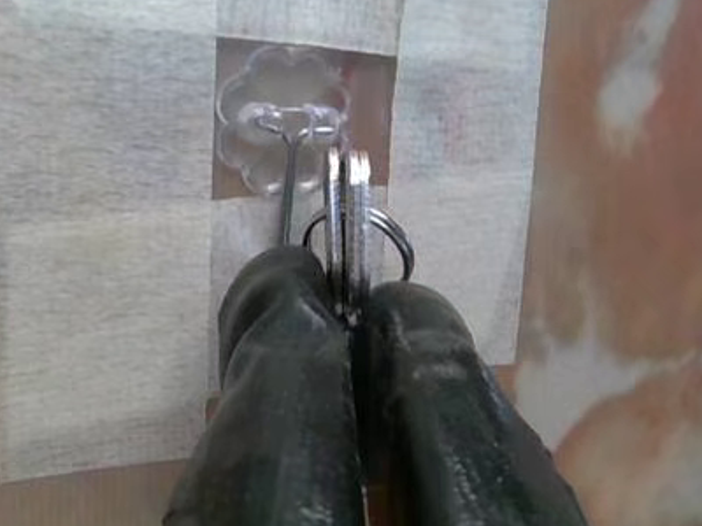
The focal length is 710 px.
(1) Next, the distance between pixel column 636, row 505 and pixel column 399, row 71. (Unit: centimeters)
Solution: ~14.3 centimeters
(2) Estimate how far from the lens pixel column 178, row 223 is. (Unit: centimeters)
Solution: The depth is 10.8 centimeters.
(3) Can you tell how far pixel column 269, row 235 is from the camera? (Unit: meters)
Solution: Close to 0.116 meters.
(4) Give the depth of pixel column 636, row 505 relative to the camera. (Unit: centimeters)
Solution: 19.6 centimeters or so.
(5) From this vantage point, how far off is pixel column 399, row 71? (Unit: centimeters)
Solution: 12.2 centimeters.
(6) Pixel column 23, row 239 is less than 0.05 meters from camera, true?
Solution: Nope.
